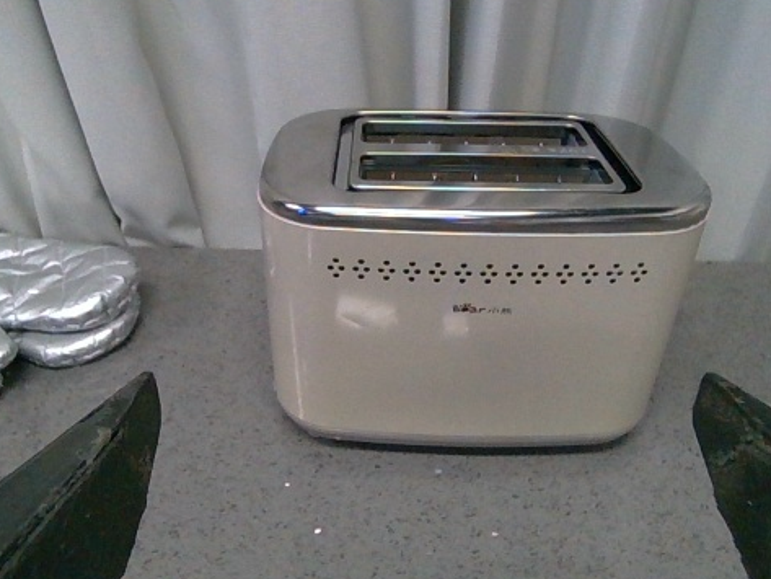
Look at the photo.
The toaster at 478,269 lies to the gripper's right.
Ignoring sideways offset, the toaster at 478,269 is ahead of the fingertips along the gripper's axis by 21.5cm.
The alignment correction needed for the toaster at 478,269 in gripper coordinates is 5.3cm right and 11.4cm down.
